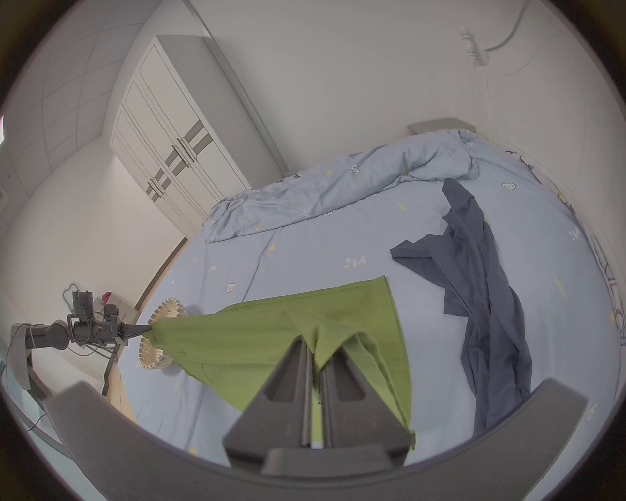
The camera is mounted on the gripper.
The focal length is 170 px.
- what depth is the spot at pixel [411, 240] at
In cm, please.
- Looks like 36.0 centimetres.
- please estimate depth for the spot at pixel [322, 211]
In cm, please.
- 58.4 centimetres from the camera.
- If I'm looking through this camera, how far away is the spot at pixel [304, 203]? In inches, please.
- 24.3 inches from the camera.
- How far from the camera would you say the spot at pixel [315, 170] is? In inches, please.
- Close to 29.7 inches.
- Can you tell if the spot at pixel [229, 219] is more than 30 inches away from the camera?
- yep
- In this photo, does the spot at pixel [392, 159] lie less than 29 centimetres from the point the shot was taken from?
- nope
